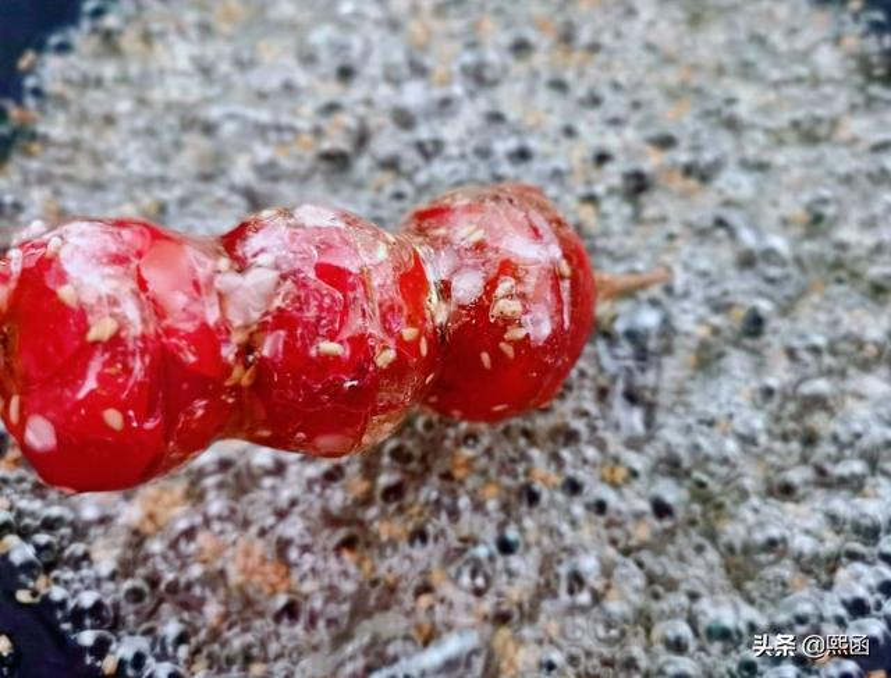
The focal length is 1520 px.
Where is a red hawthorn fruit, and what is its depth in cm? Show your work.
Position in the image: (504, 298)
Endpoints: (499, 187), (510, 415)
Span in pixels = √((510 − 499)² + (415 − 187)²) = 228 px
Actual span ≈ 2.4 cm
Distance = focal length × actual span ÷ span in pixels = 1520 × 2.4 ÷ 228 = 16.0 cm
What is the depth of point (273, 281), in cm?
14.4
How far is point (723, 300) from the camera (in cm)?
19.9
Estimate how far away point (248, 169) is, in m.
0.209
